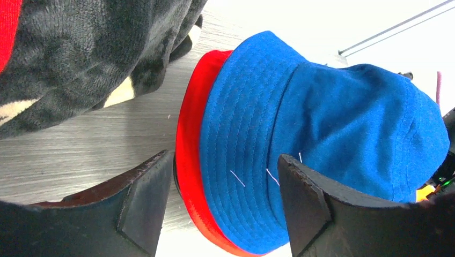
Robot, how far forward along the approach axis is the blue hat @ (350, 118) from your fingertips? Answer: Approx. 2.3 cm.
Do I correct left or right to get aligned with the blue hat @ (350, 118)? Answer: I'm going with right.
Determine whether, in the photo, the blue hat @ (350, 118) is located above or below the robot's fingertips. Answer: In the photo, the blue hat @ (350, 118) is above the robot's fingertips.
